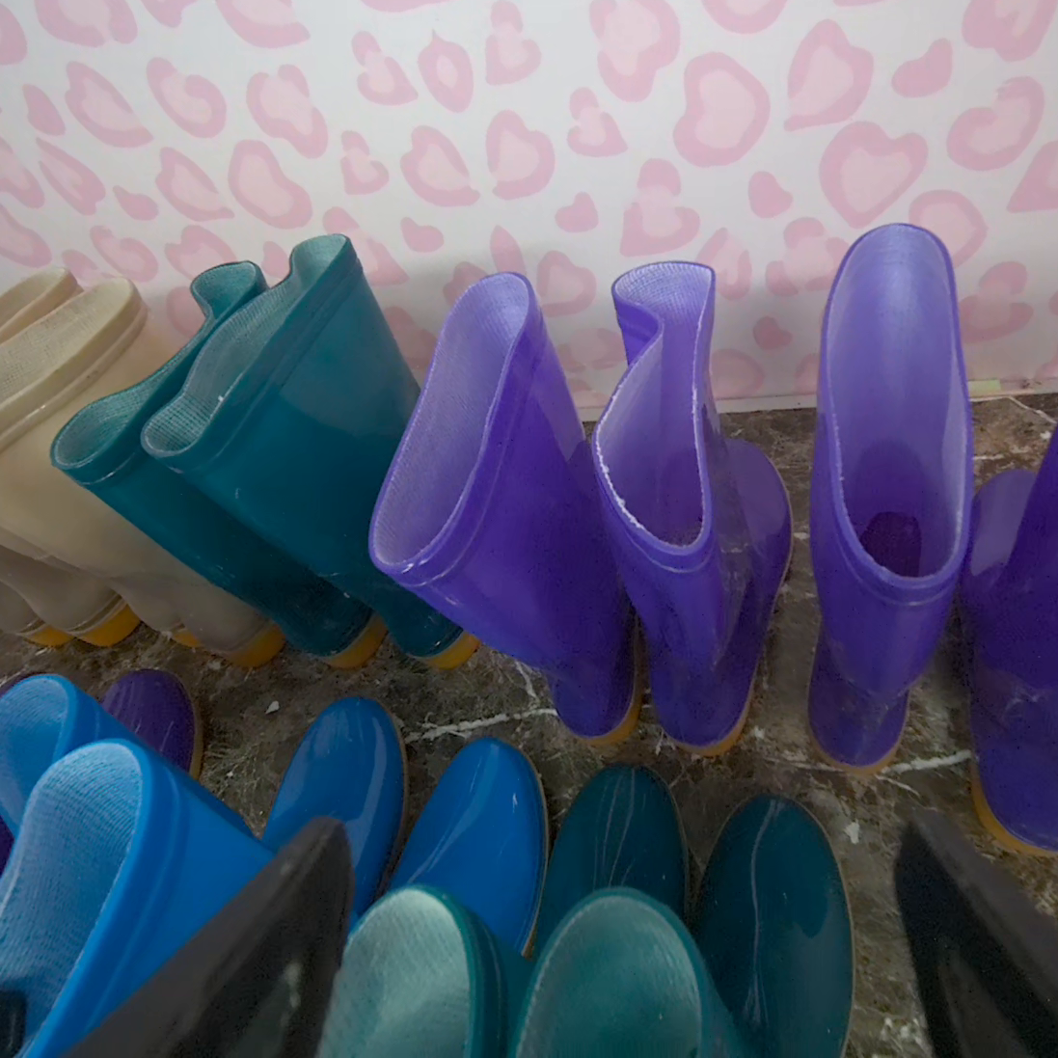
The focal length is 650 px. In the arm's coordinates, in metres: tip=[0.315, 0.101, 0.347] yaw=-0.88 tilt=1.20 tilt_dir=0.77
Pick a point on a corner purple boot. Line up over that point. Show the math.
Corner purple boot: at (692, 602)
Spot straight below the gripper: (686, 938)
Error right in the image ≈ 0.004 m
Error up in the image ≈ 0.108 m
Image right, in the arm's axes = (cos(yaw), sin(yaw)) = (cos(-0.88), sin(-0.88)) = (0.637, -0.771)
Image up, in the arm's axes = (-sin(yaw), cos(yaw)) = (0.771, 0.637)
Move = error right × image right + error up × image up = 0.004 × (0.637, -0.771) + 0.108 × (0.771, 0.637) = (0.086, 0.066) m
New position = tip + move = (0.315, 0.101) + (0.086, 0.066) = (0.401, 0.167) m
Distance to move = √(0.086² + 0.066²) = 0.108 m
Lined up before the move (within 0.02 m)? 0.108 ≥ 0.02, so no
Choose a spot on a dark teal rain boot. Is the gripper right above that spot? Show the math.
Dark teal rain boot: at (281, 424)
Spot straight below the gripper: (686, 938)
Error right in the image ≈ -0.203 m
Error up in the image ≈ 0.221 m
Image right, in the arm's axes = (cos(yaw), sin(yaw)) = (cos(-0.88), sin(-0.88)) = (0.637, -0.771)
Image up, in the arm's axes = (-sin(yaw), cos(yaw)) = (0.771, 0.637)
Move = error right × image right + error up × image up = -0.203 × (0.637, -0.771) + 0.221 × (0.771, 0.637) = (0.041, 0.297) m
New position = tip + move = (0.315, 0.101) + (0.041, 0.297) = (0.356, 0.398) m
Distance to move = √(0.041² + 0.297²) = 0.300 m
Lined up (within 0.02 m)? 0.300 ≥ 0.02, so no
